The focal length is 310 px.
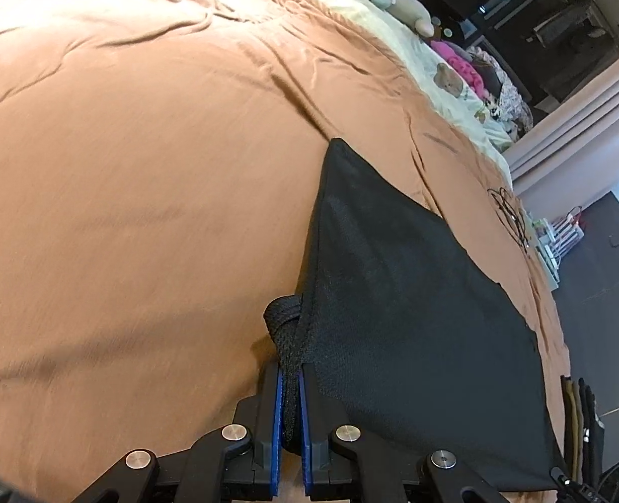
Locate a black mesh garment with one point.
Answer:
[406,305]

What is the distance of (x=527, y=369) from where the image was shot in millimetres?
354

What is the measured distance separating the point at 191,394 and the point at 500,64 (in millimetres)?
2814

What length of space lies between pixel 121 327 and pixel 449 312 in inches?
10.36

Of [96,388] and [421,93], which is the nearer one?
[96,388]

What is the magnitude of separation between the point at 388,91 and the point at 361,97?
0.703ft

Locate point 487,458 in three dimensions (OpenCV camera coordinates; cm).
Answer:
(17.3, 18.5, 20.5)

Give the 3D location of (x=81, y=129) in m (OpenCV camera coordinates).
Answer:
(-0.137, -0.082, 0.143)

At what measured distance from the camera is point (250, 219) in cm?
18.8

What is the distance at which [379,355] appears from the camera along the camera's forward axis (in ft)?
0.60

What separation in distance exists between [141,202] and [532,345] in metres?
0.58

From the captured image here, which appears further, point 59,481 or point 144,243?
point 144,243

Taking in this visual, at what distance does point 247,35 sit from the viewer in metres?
0.40

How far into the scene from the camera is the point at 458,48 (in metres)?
1.41

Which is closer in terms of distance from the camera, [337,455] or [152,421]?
[337,455]

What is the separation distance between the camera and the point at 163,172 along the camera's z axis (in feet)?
0.54

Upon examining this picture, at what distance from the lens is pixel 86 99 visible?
0.510 feet

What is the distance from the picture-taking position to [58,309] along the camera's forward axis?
0.09 meters

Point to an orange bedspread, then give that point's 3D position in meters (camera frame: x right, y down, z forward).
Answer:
(84, 169), at (-0.121, -0.049, 0.133)
